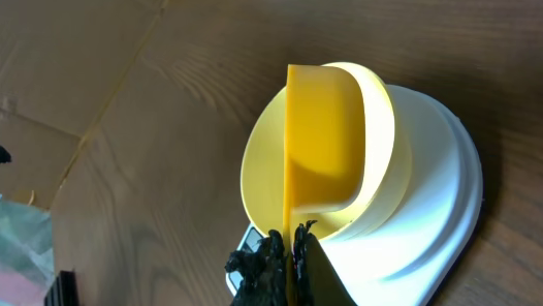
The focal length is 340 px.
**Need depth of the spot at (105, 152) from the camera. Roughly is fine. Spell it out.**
seventy-three centimetres

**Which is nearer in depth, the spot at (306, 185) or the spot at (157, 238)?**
the spot at (306, 185)

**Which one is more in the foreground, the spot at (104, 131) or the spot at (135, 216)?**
the spot at (135, 216)

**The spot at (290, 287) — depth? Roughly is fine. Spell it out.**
seven centimetres

